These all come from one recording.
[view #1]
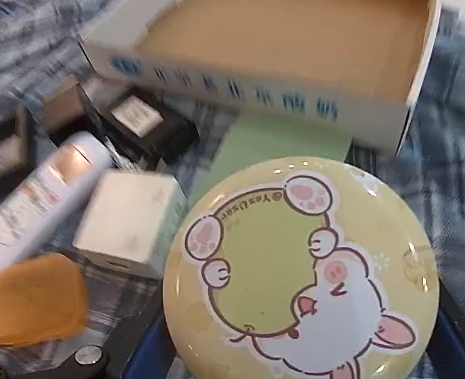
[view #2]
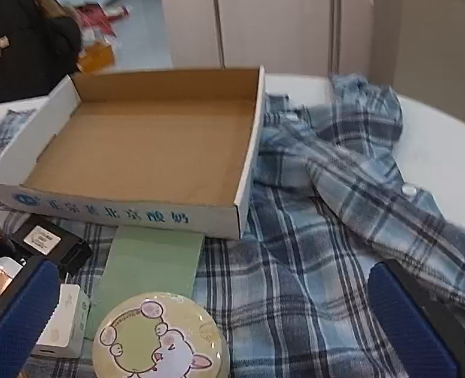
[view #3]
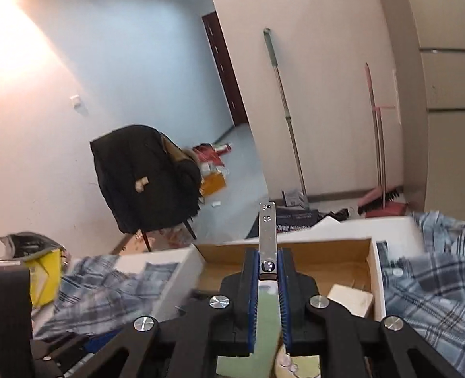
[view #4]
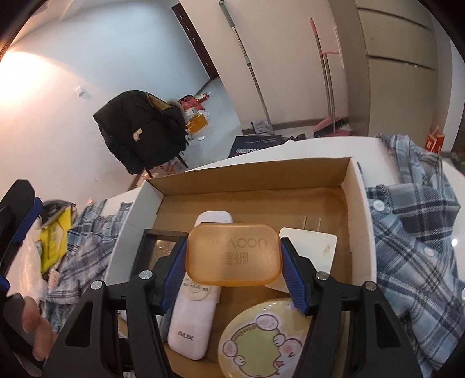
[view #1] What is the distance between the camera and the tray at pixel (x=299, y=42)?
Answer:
268mm
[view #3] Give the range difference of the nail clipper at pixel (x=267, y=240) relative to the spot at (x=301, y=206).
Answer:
-1502mm
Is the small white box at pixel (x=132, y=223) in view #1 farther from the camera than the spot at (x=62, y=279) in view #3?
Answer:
No
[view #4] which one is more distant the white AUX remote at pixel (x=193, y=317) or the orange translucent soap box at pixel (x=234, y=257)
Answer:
The white AUX remote
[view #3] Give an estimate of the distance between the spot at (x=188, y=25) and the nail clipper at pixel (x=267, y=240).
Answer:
4110mm
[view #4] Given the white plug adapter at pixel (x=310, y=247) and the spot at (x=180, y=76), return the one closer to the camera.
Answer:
The white plug adapter at pixel (x=310, y=247)
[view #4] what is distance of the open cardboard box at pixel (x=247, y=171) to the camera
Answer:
166mm
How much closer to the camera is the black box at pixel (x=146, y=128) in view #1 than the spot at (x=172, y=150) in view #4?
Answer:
1060mm
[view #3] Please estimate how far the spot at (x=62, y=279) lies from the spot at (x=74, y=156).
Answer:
1592mm
